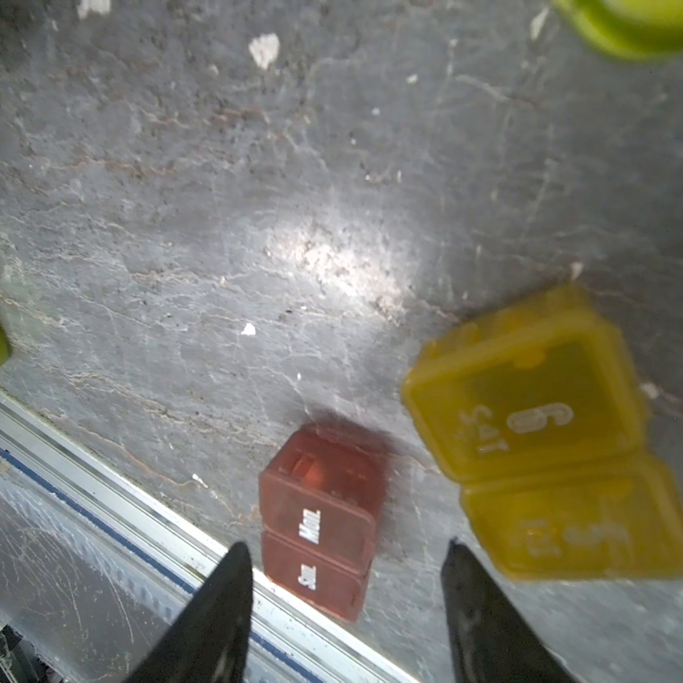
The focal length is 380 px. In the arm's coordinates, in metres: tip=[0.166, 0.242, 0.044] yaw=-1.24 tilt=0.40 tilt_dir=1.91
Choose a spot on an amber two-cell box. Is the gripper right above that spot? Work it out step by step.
Amber two-cell box: at (537, 436)
Going straight down, the gripper lands at: (399, 460)
Gap right in the image: about 0.033 m
Gap up in the image: about 0.038 m
Image right, in the arm's axes = (cos(yaw), sin(yaw)) = (cos(-1.24), sin(-1.24)) = (0.325, -0.946)
Image up, in the arm's axes = (-sin(yaw), cos(yaw)) = (0.946, 0.325)
Move = gap right * image right + gap up * image up = 0.033 * (0.325, -0.946) + 0.038 * (0.946, 0.325) = (0.047, -0.019) m
New position = tip + move = (0.166, 0.242) + (0.047, -0.019) = (0.213, 0.223) m
Length of the move = sqrt(0.047^2 + (-0.019)^2) = 0.051 m
Lined up (within 0.02 m)? 0.051 >= 0.02, so no
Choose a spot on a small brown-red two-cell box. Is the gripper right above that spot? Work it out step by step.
Small brown-red two-cell box: at (318, 519)
Going straight down, the gripper lands at: (399, 460)
Gap right in the image: about -0.020 m
Gap up in the image: about -0.013 m
Image right, in the arm's axes = (cos(yaw), sin(yaw)) = (cos(-1.24), sin(-1.24)) = (0.325, -0.946)
Image up, in the arm's axes = (-sin(yaw), cos(yaw)) = (0.946, 0.325)
Move = gap right * image right + gap up * image up = -0.020 * (0.325, -0.946) + (-0.013) * (0.946, 0.325) = (-0.019, 0.015) m
New position = tip + move = (0.166, 0.242) + (-0.019, 0.015) = (0.147, 0.257) m
Length of the move = sqrt((-0.019)^2 + 0.015^2) = 0.024 m
Lined up (within 0.02 m)? 0.024 >= 0.02, so no
